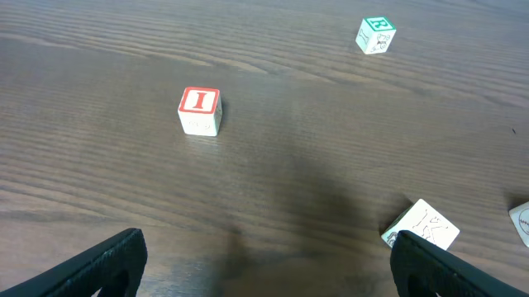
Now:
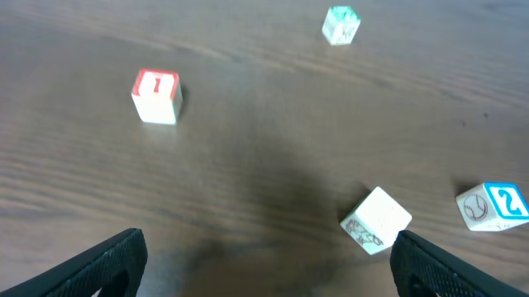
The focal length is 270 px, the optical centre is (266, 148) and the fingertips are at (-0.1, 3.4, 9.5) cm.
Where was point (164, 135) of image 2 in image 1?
[207, 147]
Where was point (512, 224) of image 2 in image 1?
out of view
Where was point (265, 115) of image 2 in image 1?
[302, 127]
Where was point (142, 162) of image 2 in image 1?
[187, 172]
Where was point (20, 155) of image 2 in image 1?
[82, 166]
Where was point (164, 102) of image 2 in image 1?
[207, 116]
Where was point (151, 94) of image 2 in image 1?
[195, 109]
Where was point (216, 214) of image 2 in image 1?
[256, 223]
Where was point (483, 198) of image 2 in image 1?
out of view
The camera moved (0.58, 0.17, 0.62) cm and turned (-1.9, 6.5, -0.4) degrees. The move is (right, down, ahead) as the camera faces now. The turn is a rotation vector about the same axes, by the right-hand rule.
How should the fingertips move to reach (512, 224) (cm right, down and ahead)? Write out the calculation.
Match in image 1: out of view, so can't triangulate
Depth ≈ 20.0 cm
Right of the camera ≈ 18.5 cm
Down from the camera ≈ 5.7 cm
Offset = (right, down, depth) - fingertips = (18.5, 5.7, 20.0) - (-0.1, 3.4, 9.5) = (18.6, 2.3, 10.5) cm
Would the fingertips close on that exact spot? no
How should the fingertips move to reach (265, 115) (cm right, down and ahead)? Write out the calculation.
Match in image 1: (302, 127)
Lens distortion: small
Without the rotation = (302, 127) rotated by (1.9, -6.5, 0.4) degrees = (271, 118)
Disparity in x = 271 - 265 = 6 px, too small to triangulate
Depth ≈ 25.2 cm
Right of the camera = (x - centre x) × depth / focal length = (265 - 266) × 25.2 / 270 = -0.1 cm
Down from the camera = (y - centre y) × depth / focal length = (115 - 148) × 25.2 / 270 = -3.1 cm
Offset = (right, down, depth) - fingertips = (-0.1, -3.1, 25.2) - (-0.1, 3.4, 9.5) = (0.0, -6.5, 15.7) cm
Would the fingertips close on that exact spot? no
